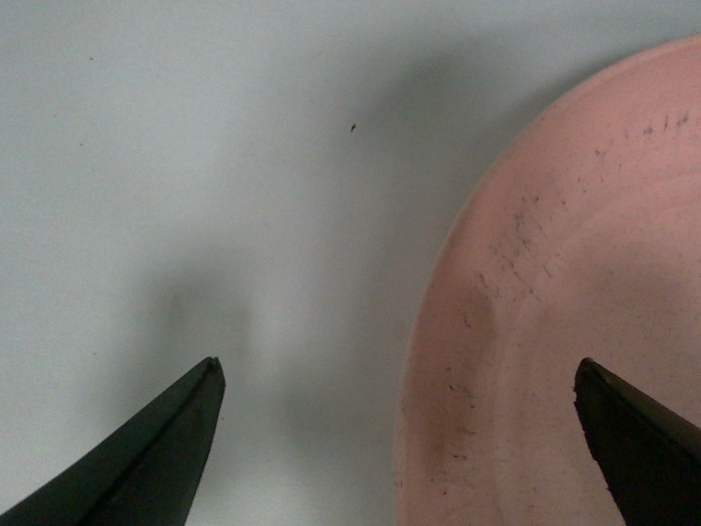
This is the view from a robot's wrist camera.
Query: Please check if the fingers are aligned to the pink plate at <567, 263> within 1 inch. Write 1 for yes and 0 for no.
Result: 0
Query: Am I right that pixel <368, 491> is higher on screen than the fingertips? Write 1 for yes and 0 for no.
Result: 0
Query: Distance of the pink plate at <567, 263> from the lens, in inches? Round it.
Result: 5
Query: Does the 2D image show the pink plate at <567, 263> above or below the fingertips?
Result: above
